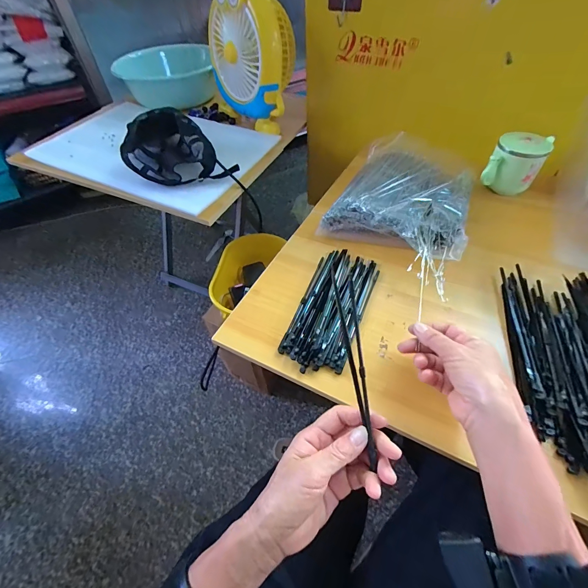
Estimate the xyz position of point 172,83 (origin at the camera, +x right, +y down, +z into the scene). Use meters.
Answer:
(-0.364, -0.631, 0.928)

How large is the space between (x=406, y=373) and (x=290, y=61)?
691 mm

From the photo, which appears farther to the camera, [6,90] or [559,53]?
[6,90]

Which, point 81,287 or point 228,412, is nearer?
point 228,412

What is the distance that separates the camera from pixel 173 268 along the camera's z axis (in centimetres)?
121.1

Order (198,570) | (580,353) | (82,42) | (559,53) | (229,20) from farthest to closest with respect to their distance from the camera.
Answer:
(82,42), (559,53), (229,20), (580,353), (198,570)

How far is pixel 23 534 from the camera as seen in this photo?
0.70 metres

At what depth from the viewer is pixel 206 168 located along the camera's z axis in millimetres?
608

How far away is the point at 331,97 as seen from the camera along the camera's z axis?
2.285ft

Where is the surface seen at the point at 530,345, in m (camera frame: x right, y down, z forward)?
(0.276, 0.061, 0.362)

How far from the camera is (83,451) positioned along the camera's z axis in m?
0.81

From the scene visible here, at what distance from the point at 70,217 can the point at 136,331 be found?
0.81m

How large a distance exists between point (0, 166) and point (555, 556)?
185.2 centimetres

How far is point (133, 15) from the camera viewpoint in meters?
1.28

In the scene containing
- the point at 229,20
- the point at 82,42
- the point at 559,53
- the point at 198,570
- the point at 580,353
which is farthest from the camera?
the point at 82,42

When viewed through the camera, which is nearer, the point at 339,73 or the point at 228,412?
the point at 339,73

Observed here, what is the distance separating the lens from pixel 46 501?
0.74m

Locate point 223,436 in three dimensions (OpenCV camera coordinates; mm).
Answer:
(-186, 377, 822)

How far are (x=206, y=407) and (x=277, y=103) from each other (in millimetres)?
796

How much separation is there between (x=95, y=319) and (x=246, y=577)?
105.2 cm

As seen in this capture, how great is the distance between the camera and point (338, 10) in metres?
0.58

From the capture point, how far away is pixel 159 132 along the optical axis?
0.67 m

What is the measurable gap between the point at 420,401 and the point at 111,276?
1.24 metres
